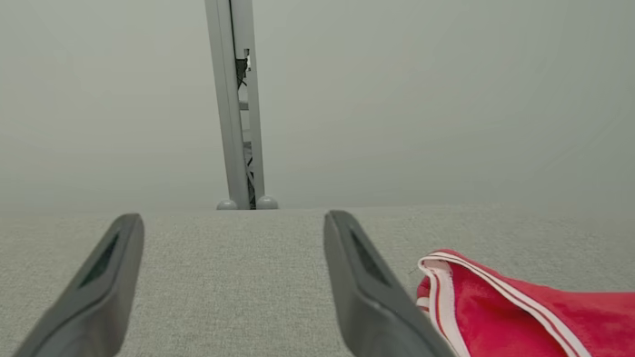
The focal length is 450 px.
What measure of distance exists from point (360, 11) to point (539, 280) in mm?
462

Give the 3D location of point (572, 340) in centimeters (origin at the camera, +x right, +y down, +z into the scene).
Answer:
(14.2, 9.2, 28.1)

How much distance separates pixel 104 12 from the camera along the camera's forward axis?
2.143 feet

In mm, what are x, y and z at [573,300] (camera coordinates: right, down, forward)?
(153, 74, 303)

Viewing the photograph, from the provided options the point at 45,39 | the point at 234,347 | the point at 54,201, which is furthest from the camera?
the point at 54,201

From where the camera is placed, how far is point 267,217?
1.581 ft

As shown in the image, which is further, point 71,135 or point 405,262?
point 71,135

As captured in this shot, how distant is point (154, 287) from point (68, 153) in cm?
51.4

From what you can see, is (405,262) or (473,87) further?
(473,87)

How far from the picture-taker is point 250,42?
27.55 inches

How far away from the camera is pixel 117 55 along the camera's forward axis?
680mm

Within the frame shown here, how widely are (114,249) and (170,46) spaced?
2.179 ft

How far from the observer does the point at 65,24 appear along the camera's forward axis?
2.143 ft

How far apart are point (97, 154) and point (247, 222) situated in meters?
0.427

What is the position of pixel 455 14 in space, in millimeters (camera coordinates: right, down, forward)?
(194, -238, 698)

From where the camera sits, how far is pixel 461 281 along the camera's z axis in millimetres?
320

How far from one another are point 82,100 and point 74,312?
74.2cm

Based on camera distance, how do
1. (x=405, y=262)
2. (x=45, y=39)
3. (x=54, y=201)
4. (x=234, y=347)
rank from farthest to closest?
1. (x=54, y=201)
2. (x=45, y=39)
3. (x=405, y=262)
4. (x=234, y=347)

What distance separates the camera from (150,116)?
0.723m

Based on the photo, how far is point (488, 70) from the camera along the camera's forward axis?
2.403 feet

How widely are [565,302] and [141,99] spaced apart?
0.637m

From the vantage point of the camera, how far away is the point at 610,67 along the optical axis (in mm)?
736
